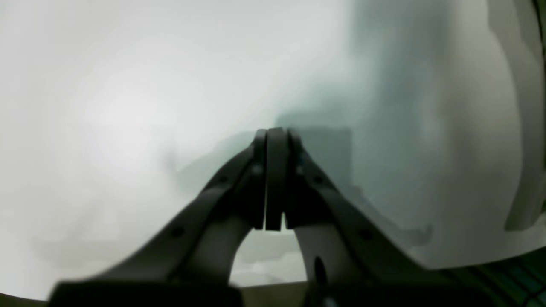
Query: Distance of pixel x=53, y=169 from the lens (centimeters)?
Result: 15.1 cm
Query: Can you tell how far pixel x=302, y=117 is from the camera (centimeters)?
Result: 15.5 cm
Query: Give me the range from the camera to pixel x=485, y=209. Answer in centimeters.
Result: 18.4 cm
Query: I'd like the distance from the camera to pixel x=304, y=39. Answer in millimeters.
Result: 141 mm
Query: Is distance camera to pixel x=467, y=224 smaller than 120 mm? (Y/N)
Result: N
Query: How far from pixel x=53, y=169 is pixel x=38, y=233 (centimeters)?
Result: 5.5 cm
